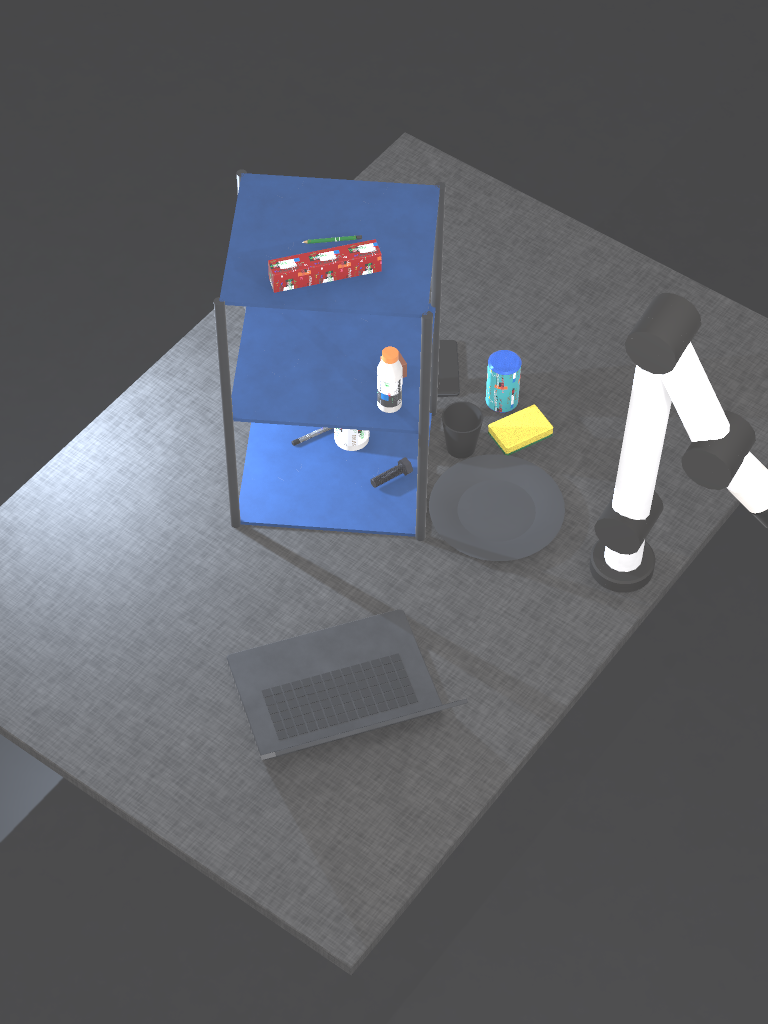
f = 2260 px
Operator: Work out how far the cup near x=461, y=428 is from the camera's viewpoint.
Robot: Roughly 4.47 metres from the viewpoint.
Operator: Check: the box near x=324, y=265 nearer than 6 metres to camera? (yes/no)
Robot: Yes
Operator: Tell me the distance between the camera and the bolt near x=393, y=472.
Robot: About 4.40 metres.
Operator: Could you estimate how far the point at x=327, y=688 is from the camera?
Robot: Depth: 4.11 metres.
